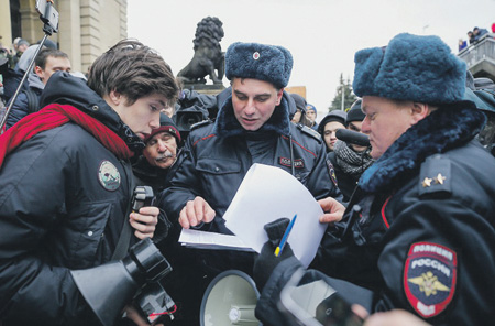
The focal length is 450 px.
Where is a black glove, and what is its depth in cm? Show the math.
Location: (268, 252)
Edges: (257, 289), (284, 217)
Size in the image = √((284 − 257)² + (289 − 217)²) = 77 px
Actual size ≈ 17.6 cm
Distance from the camera = focal length × actual size ÷ size in the image = 450 × 17.6 ÷ 77 = 102.9 cm
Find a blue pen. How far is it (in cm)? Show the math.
Location: (285, 237)
Edges: (276, 256), (296, 214)
Size in the image = √((296 − 276)² + (256 − 214)²) = 47 px
Actual size ≈ 10.6 cm
Distance from the camera = focal length × actual size ÷ size in the image = 450 × 10.6 ÷ 47 = 101.5 cm
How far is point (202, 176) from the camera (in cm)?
146.9
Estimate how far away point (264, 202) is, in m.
1.119
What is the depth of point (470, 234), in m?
0.785
